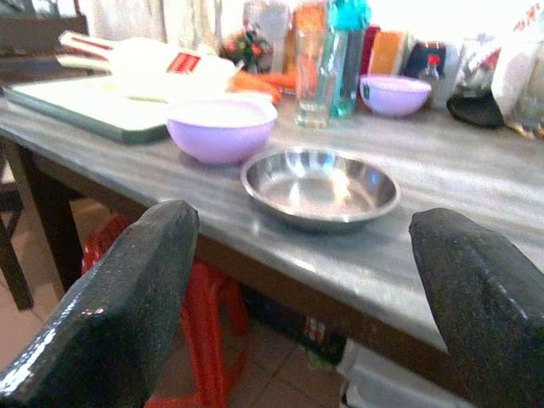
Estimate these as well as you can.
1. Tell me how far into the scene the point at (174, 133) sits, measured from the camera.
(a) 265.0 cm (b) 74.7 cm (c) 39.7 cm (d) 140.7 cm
(c) 39.7 cm
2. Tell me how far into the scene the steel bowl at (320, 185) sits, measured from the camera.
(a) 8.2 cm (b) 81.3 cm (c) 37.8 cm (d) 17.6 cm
(c) 37.8 cm
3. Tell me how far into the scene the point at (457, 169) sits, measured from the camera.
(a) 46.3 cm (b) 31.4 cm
(a) 46.3 cm
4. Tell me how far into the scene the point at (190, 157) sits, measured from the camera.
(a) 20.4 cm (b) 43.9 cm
(b) 43.9 cm
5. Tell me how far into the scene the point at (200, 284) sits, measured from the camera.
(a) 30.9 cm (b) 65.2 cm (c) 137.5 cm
(b) 65.2 cm
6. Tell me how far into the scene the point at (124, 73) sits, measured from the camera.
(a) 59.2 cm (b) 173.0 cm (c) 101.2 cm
(a) 59.2 cm
